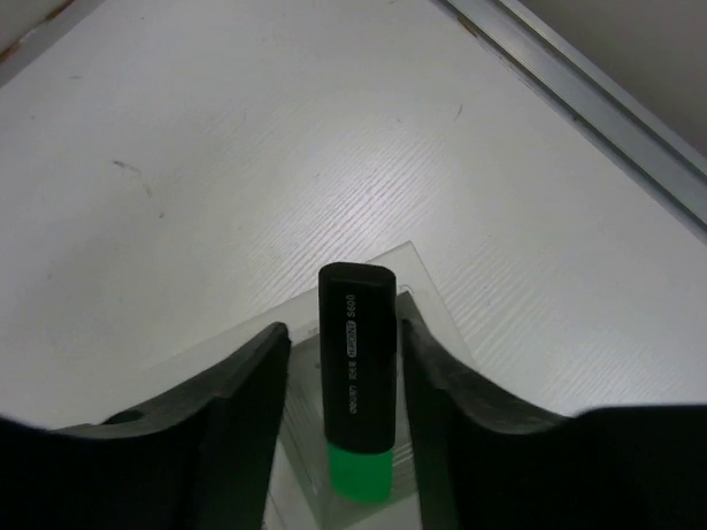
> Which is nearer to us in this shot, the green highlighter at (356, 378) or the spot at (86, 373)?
Closer: the green highlighter at (356, 378)
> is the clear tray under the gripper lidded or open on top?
open on top
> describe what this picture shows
A gripper with two dark fingers is around a black and green marker-like item above a clear plastic tray on a white surface.
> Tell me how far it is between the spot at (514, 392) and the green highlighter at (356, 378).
It comes to 193 mm.
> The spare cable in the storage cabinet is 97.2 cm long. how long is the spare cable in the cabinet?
97.2 cm
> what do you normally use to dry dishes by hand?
a dish towel
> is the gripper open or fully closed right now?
partly open, around an object
